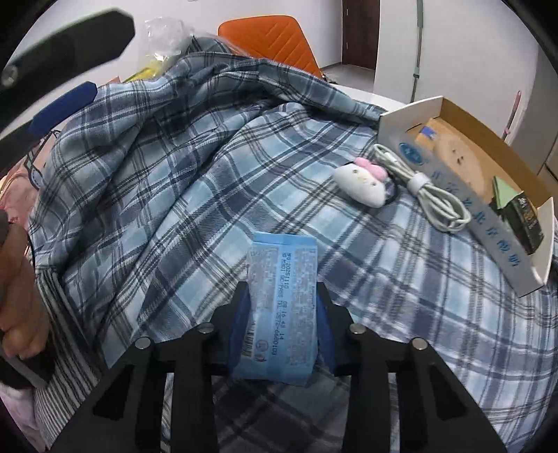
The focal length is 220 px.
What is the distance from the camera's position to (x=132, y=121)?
159mm

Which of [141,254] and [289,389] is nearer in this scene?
[289,389]

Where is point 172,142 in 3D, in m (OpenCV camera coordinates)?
(-0.127, -0.109, 0.218)

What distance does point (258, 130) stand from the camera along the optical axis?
211mm

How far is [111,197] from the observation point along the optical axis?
0.580ft

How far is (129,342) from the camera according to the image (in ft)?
0.370

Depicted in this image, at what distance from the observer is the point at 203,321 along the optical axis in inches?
4.84

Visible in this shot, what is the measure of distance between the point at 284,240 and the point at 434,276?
117mm

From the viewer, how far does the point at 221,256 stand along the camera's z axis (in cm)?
14.9

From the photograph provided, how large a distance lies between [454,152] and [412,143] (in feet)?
0.176

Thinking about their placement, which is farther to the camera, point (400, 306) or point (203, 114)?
point (203, 114)

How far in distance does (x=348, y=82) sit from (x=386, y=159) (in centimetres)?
302.2

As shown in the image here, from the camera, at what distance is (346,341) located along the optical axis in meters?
0.072

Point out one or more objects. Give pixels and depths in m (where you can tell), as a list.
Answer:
- open cardboard box (488,167)
- pink bow (378,170): 0.156 m
- coiled white cable (429,192)
- blue plaid shirt (181,167): 0.185 m
- light blue soft packet (283,303): 0.105 m

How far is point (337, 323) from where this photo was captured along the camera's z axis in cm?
8.3

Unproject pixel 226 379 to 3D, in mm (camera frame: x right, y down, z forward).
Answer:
(-31, 88, 104)

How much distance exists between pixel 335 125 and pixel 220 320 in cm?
25.7

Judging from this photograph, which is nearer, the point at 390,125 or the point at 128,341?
the point at 128,341
